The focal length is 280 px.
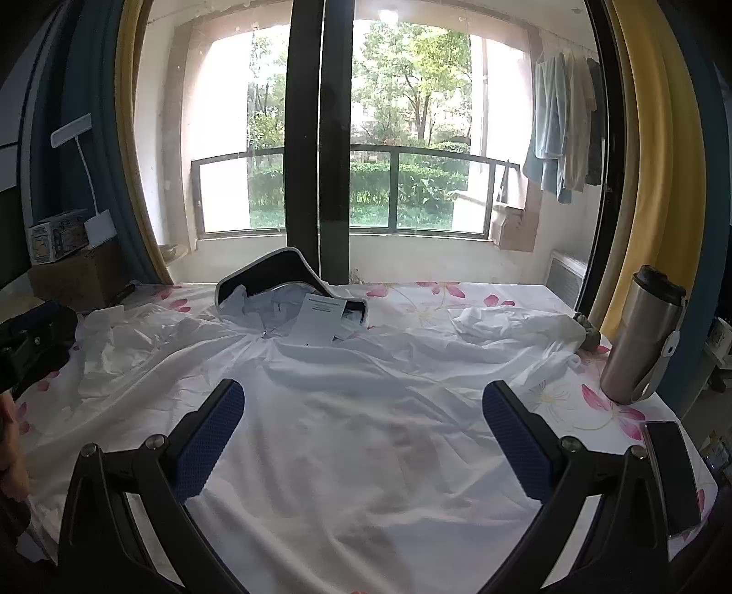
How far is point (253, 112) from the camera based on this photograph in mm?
1516

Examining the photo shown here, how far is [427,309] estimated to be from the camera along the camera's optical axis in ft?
1.542

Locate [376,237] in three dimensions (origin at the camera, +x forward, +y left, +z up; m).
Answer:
(1.893, -0.082, 0.455)

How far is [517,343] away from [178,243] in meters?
2.179

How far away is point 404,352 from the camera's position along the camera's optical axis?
346 millimetres

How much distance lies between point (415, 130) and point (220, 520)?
84.52 inches

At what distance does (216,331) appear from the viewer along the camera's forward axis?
0.375 m

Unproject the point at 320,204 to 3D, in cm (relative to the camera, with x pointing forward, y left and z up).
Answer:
(53.7, 8.8, 20.0)

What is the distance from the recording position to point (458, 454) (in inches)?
8.52

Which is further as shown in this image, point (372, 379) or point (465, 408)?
point (372, 379)

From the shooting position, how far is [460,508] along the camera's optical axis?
168 millimetres

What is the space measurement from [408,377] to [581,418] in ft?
0.701

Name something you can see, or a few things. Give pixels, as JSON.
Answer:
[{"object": "steel travel mug", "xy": [641, 338]}, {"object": "dark phone", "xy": [673, 475]}]

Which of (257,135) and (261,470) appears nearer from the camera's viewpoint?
(261,470)

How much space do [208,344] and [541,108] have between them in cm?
167.5

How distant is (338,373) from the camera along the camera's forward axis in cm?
31.1

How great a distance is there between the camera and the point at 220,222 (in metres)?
1.882

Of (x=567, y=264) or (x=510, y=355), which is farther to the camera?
(x=567, y=264)
